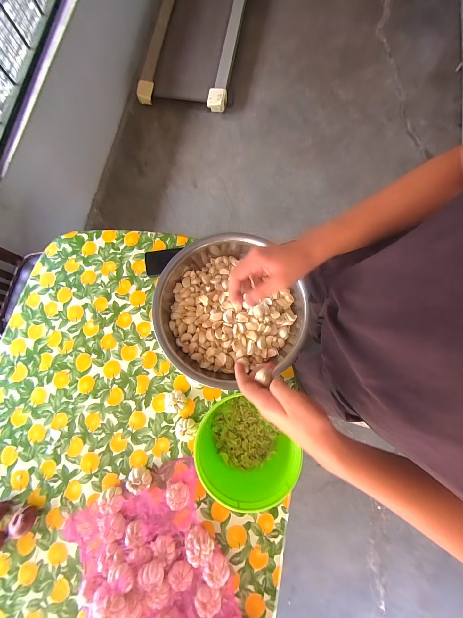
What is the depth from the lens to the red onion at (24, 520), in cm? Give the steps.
Opposite edges: (31, 505), (12, 539)
True span parallel to the image plane ≈ 9.5 cm
Span in pixels = √((31 - 12)² + (539 - 505)²) = 39 px
Focal length ≈ 250 px
Distance from the camera = focal length · true span / span in pixels = 250 · 9.5 / 39 = 60.9 cm
